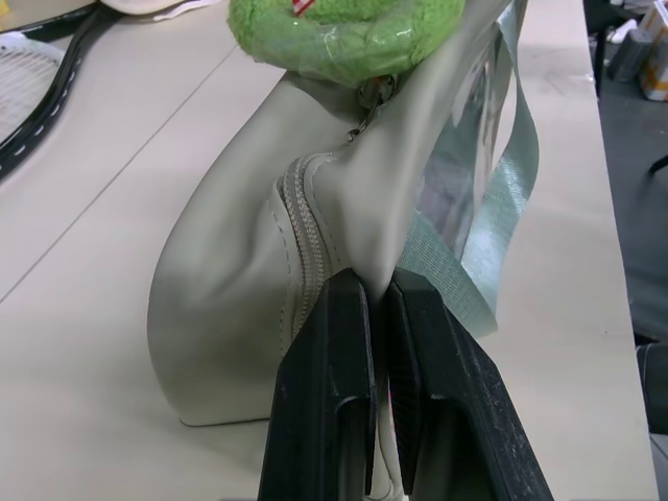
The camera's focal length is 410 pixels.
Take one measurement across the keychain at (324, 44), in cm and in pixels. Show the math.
Actual size ≈ 6.4 cm
Edges: (239, 44), (440, 44)
Size in pixels = 440 − 239 = 201 px
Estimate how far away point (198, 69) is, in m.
0.43
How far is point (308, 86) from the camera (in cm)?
14.0
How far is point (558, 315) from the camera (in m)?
0.24
